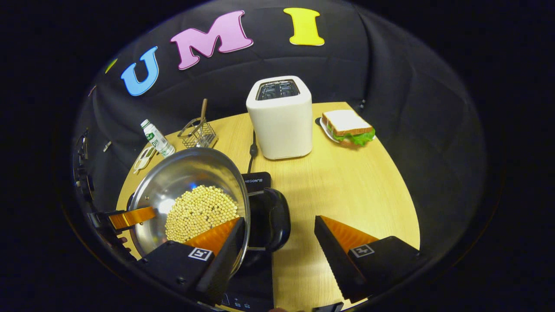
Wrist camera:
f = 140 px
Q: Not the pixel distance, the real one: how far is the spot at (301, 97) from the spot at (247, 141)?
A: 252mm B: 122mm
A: A: 252mm
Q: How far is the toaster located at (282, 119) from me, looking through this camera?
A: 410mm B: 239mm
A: B: 239mm
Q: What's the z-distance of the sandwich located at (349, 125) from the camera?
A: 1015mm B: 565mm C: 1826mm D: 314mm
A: D: 314mm
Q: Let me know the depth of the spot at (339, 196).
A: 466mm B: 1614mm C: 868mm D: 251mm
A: D: 251mm
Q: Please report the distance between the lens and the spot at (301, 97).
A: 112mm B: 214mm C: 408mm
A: B: 214mm
